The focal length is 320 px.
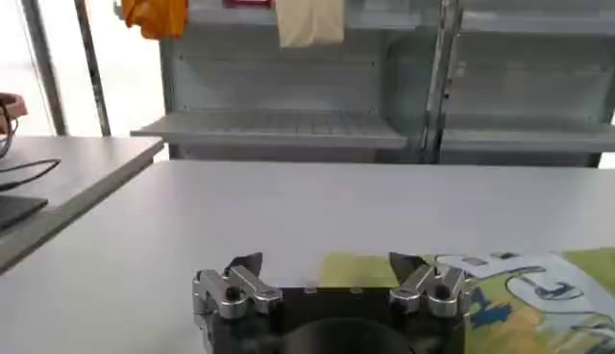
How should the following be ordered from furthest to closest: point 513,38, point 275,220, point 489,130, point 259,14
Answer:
point 513,38 → point 489,130 → point 259,14 → point 275,220

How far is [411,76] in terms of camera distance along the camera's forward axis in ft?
3.370

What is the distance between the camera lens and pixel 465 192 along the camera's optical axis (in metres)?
0.477

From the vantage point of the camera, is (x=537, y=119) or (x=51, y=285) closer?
(x=51, y=285)

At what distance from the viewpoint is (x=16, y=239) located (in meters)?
0.328

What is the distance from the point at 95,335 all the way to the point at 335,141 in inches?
35.31

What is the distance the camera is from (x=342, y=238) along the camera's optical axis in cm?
34.8

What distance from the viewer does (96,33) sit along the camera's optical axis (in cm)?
143.6

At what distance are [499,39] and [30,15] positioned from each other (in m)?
2.070

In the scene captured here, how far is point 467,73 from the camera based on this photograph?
133.6 cm

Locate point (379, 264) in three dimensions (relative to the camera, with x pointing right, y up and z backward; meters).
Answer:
(0.067, -0.079, -0.303)

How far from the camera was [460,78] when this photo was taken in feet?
4.404

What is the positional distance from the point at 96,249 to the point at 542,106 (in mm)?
1691

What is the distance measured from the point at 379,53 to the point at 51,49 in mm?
1539

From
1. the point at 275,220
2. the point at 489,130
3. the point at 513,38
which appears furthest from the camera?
the point at 513,38

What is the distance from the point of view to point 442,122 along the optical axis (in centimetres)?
92.1

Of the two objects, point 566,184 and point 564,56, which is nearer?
point 566,184

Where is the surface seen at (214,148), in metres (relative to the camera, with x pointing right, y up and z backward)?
(-0.408, 0.141, -1.380)

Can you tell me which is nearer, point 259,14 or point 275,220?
point 275,220

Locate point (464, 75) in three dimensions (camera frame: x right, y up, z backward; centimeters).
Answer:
(66.3, 44.8, -133.9)

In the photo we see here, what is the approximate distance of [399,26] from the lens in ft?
3.076

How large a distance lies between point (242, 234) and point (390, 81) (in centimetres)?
107.8

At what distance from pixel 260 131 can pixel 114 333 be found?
2.900 feet
